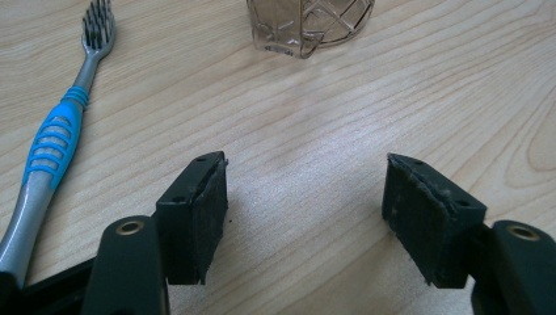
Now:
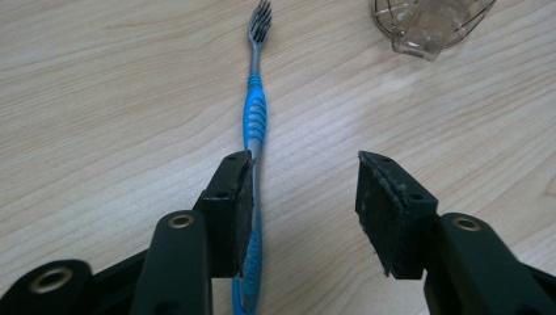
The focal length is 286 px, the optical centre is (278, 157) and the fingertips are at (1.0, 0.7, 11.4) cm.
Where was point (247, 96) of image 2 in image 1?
[48, 114]
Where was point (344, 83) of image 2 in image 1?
[199, 93]
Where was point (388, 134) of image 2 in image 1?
[251, 152]
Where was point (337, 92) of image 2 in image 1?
[188, 104]
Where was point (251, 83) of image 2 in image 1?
[64, 98]
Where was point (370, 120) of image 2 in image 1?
[225, 136]
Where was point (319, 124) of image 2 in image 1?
[155, 145]
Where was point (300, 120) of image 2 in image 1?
[132, 142]
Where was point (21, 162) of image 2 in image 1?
out of view
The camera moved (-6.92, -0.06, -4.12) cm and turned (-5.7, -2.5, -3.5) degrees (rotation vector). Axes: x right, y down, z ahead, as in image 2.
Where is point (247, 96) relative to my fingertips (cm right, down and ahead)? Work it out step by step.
Same point in image 1: (48, 114)
Lens distortion: small
Without the rotation = (48, 114) rotated by (5.7, 2.5, 3.5) degrees = (67, 73)
Parallax in x = 67 - 247 = -180 px
Pixels from centre = 67 - 278 = -211 px
Depth = (focal length * move right - pixels from centre * move ahead) / parallax = (286 * (-6.92) - (-211) * (-4.12)) / (-180) = (-1979.12 - 869.32) / (-180) = -2848.44 / (-180) = 15.8 cm
Right of the camera = (x - centre x) * depth / focal length = (247 - 278) * 15.8 / 286 = -1.7 cm
Down from the camera = (y - centre y) * depth / focal length = (96 - 157) * 15.8 / 286 = -3.4 cm
From the fingertips = (right, down, depth) - fingertips = (-1.7, -3.4, 15.8) - (1.0, 0.7, 11.4) = (-2.7, -4.1, 4.4) cm
Between the fingers? no
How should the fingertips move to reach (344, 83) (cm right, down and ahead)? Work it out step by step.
Same point in image 1: (199, 93)
Lens distortion: small
Without the rotation = (199, 93) rotated by (5.7, 2.5, 3.5) degrees = (215, 59)
Parallax in x = 215 - 344 = -129 px
Pixels from centre = 215 - 278 = -63 px
Depth = (focal length * move right - pixels from centre * move ahead) / parallax = (286 * (-6.92) - (-63) * (-4.12)) / (-129) = (-1979.12 - 259.56) / (-129) = -2238.68 / (-129) = 17.4 cm
Right of the camera = (x - centre x) * depth / focal length = (344 - 278) * 17.4 / 286 = 4.0 cm
Down from the camera = (y - centre y) * depth / focal length = (83 - 157) * 17.4 / 286 = -4.5 cm
From the fingertips = (right, down, depth) - fingertips = (4.0, -4.5, 17.4) - (1.0, 0.7, 11.4) = (3.0, -5.2, 6.0) cm
Between the fingers? no
